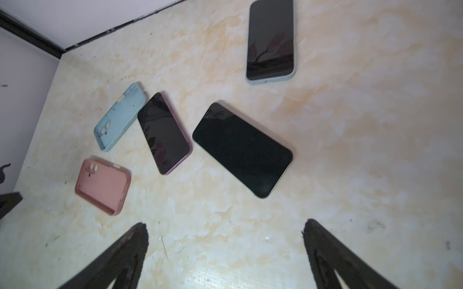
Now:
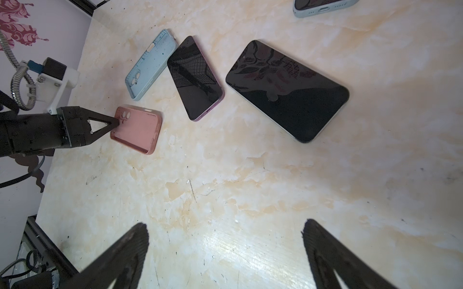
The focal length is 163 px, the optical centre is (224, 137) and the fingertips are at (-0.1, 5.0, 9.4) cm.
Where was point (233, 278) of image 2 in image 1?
out of view
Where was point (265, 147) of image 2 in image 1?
[230, 202]
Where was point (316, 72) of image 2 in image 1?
[266, 135]
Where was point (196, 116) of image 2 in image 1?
[166, 170]
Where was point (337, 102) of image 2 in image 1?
[284, 161]
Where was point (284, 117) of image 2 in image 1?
[244, 174]
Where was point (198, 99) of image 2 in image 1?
[168, 153]
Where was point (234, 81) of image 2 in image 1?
[200, 138]
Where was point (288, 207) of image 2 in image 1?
[253, 261]
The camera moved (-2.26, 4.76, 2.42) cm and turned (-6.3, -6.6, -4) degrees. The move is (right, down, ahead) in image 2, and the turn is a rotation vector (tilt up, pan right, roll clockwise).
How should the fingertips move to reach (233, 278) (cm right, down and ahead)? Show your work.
In image 1: out of view, so can't triangulate
Depth ≈ 19.6 cm
Right of the camera ≈ 1.1 cm
Down from the camera ≈ 16.0 cm
From the fingertips = (right, down, depth) − fingertips = (1.1, 16.0, 19.6) − (-0.1, 5.0, 9.4) = (1.2, 11.0, 10.2) cm
If I closed now, would that point be between the fingertips? no
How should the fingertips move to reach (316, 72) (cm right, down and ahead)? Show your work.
In image 1: (266, 135)
Lens distortion: small, but non-square pixels can throw off triangulation
Depth ≈ 18.5 cm
Right of the camera ≈ 10.5 cm
Down from the camera ≈ -6.9 cm
From the fingertips = (right, down, depth) − fingertips = (10.5, -6.9, 18.5) − (-0.1, 5.0, 9.4) = (10.6, -11.9, 9.1) cm
If I closed now, would that point be between the fingertips? no
